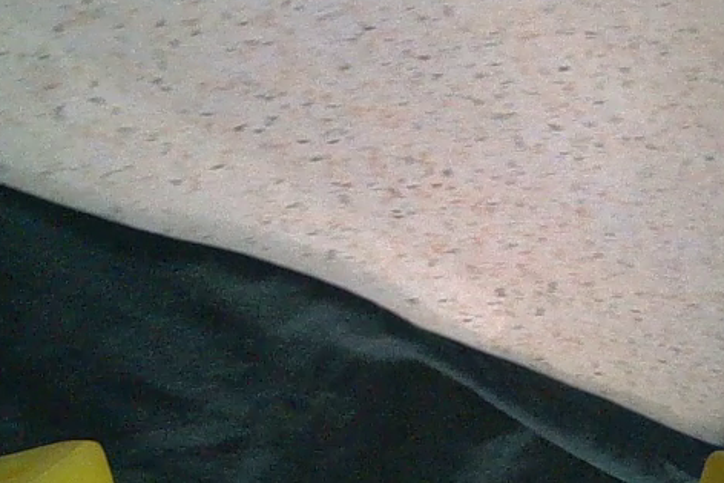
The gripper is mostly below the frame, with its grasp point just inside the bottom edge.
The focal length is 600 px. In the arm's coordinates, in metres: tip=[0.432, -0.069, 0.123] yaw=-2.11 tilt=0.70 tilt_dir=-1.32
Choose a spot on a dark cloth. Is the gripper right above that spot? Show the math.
Dark cloth: at (287, 477)
Spot straight below the gripper: (228, 373)
Gap right in the picture ~ 0.019 m
Gap up in the picture ~ -0.036 m
Picture right, in the arm's axes = (cos(yaw), sin(yaw)) = (cos(-2.11), sin(-2.11)) = (-0.513, -0.858)
Picture up, in the arm's axes = (-sin(yaw), cos(yaw)) = (0.858, -0.513)
Move = gap right * picture right + gap up * picture up = 0.019 * (-0.513, -0.858) + (-0.036) * (0.858, -0.513) = (-0.041, 0.002) m
Target = tip + move = (0.432, -0.069) + (-0.041, 0.002) = (0.391, -0.067) m
Length of the move = sqrt((-0.041)**2 + 0.002**2) = 0.041 m
Lined up (within 0.02 m)? 0.041 >= 0.02, so no
